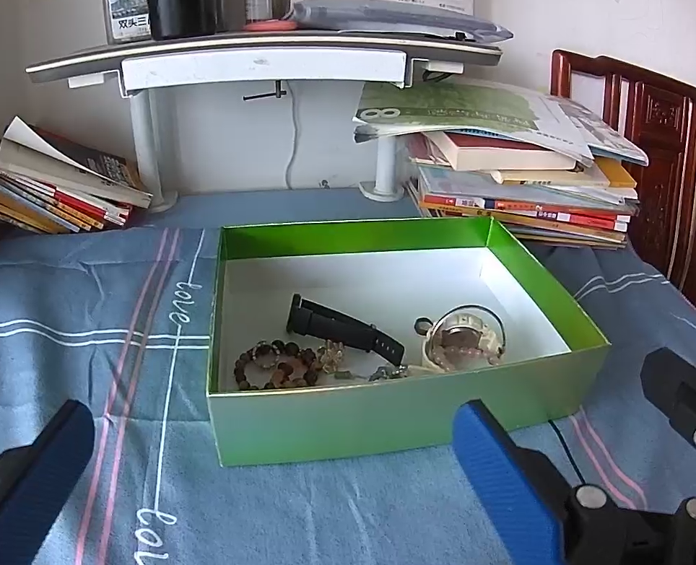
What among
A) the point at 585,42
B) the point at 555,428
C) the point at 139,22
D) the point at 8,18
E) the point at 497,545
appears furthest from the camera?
the point at 585,42

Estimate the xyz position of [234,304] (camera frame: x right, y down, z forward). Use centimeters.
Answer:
(-10.4, 2.0, 39.9)

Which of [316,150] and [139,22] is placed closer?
[139,22]

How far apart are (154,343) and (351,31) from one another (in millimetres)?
346

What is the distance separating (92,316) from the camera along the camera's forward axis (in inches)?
15.02

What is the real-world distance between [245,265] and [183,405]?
15.4 cm

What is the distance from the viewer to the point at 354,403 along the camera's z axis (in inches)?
9.84

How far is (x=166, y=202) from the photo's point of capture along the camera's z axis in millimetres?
615

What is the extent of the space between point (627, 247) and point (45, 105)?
3.022ft

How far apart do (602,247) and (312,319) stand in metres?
0.44

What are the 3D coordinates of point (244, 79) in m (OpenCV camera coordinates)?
(-0.083, -0.173, 0.341)

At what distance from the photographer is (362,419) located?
26.1 cm

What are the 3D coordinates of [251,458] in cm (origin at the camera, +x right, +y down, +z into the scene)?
(-5.9, 11.4, 26.6)

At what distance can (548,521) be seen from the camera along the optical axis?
0.225 feet

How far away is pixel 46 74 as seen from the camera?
12.23 inches

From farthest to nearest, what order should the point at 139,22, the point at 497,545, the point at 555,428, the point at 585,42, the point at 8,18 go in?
the point at 585,42, the point at 8,18, the point at 139,22, the point at 555,428, the point at 497,545

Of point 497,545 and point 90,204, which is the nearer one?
point 497,545

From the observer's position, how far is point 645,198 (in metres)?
0.80

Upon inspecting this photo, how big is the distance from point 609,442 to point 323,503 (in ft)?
0.76

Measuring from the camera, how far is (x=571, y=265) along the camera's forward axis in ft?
1.64

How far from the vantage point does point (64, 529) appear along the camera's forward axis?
0.20 metres

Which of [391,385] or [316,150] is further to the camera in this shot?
[316,150]
